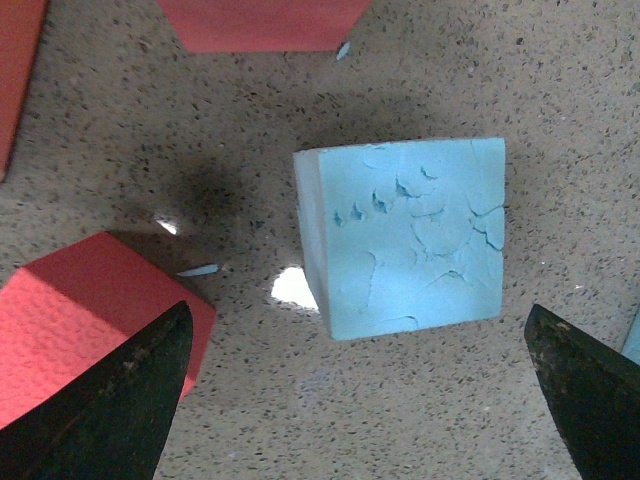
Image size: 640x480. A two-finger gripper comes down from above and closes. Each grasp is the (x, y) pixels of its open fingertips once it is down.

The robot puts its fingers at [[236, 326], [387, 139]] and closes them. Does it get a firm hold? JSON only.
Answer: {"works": false, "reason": "finger_hits_object"}

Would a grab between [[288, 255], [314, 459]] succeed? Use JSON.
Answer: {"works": false, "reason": "finger_hits_object"}

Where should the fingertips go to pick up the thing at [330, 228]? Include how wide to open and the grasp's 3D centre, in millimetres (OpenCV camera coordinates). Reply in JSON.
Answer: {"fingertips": [[384, 100], [393, 336]], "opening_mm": 90, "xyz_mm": [26, -8, 150]}

